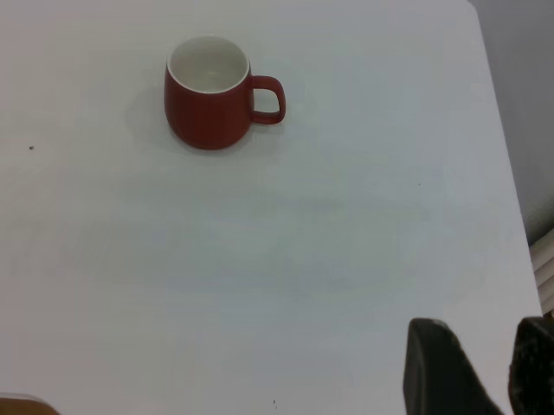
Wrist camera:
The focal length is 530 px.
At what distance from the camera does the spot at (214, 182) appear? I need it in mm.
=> 545 millimetres
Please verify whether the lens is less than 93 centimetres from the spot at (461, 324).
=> yes
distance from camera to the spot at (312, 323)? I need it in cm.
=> 47.8 centimetres
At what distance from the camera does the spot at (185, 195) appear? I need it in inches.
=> 21.1 inches
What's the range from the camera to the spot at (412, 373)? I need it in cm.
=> 11.3 centimetres
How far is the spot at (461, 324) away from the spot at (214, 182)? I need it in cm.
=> 27.6 centimetres
